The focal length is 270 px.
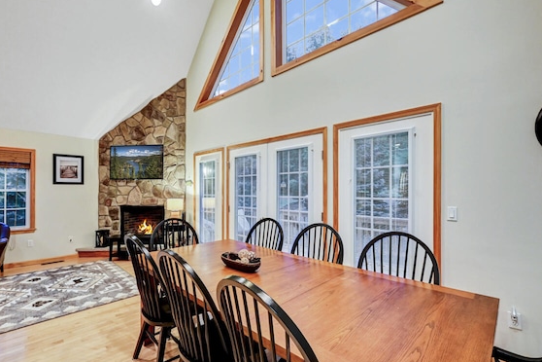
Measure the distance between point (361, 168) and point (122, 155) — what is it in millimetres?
4743

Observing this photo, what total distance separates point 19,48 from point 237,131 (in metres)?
3.07

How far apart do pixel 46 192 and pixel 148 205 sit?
170cm

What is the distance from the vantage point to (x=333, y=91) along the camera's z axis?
3072 mm

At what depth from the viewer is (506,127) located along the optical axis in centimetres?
205

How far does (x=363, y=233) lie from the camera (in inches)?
110

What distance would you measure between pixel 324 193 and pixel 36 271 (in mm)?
4604

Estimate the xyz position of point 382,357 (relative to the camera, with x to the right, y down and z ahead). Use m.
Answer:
(0.36, 0.58, 0.86)

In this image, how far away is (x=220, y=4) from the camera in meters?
4.86

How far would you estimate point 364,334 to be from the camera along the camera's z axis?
100 centimetres

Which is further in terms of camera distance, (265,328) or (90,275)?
(90,275)

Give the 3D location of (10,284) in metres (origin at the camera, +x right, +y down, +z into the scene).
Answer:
(-3.48, 1.38, 3.50)

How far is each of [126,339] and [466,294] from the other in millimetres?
2610

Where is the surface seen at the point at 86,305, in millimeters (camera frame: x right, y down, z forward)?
(-2067, 1391, 2946)

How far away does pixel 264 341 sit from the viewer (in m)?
1.00

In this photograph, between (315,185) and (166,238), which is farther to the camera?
(315,185)

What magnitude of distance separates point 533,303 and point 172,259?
99.2 inches

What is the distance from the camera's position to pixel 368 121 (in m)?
2.74

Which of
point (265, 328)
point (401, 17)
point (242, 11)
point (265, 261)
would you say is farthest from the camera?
point (242, 11)

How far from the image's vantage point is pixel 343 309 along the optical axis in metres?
1.20

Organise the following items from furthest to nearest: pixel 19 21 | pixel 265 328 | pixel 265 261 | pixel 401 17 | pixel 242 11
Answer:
pixel 242 11 → pixel 19 21 → pixel 401 17 → pixel 265 261 → pixel 265 328

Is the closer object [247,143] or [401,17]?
[401,17]

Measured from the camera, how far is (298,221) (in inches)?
134
